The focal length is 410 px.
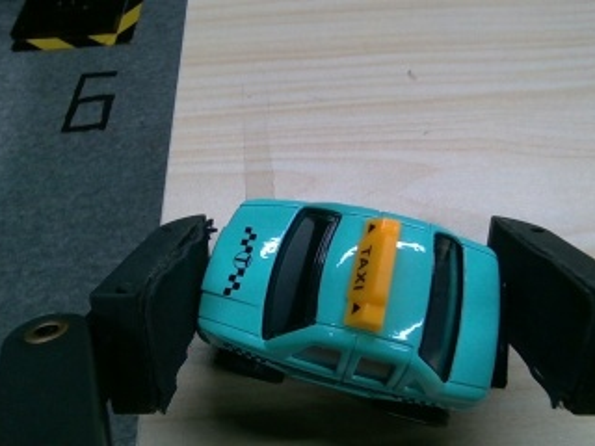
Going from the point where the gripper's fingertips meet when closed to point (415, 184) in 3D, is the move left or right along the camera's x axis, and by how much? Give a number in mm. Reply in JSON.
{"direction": "right", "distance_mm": 24}

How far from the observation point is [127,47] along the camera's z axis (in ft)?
3.81

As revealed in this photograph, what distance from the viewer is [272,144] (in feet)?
0.47

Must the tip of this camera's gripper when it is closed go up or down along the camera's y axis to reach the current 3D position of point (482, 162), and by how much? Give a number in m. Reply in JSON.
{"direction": "up", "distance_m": 0.028}

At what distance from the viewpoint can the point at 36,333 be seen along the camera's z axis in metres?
0.06

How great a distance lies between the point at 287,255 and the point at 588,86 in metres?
0.14

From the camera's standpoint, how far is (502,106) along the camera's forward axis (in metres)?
0.14

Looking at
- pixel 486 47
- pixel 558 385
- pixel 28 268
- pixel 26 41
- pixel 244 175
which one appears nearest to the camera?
pixel 558 385

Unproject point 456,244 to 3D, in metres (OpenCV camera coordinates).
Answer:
(0.031, 0.004, 0.077)

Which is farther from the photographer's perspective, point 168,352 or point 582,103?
point 582,103

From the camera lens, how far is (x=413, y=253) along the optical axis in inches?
2.87

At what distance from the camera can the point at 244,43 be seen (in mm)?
170

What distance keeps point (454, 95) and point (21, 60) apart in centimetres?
137.5

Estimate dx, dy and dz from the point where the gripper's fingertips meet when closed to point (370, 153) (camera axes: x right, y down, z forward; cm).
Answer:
(1.1, -3.2, 2.5)

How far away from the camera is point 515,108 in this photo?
0.14 m

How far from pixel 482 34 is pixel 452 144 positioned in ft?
0.20

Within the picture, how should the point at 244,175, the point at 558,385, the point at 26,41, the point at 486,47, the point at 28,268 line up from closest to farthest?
the point at 558,385
the point at 244,175
the point at 486,47
the point at 28,268
the point at 26,41

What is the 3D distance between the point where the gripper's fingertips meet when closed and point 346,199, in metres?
0.02

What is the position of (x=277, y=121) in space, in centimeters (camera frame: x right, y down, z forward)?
(-0.7, -3.7, 14.8)

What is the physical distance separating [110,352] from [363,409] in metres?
0.06

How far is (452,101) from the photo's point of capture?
0.484 ft

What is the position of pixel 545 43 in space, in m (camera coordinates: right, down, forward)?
(0.102, -0.074, 0.160)

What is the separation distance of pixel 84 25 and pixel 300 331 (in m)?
1.43

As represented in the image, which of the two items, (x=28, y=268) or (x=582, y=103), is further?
(x=28, y=268)

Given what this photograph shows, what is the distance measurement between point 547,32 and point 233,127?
5.36 inches

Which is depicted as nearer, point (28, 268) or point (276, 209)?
point (276, 209)

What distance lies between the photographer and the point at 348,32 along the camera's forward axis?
170mm
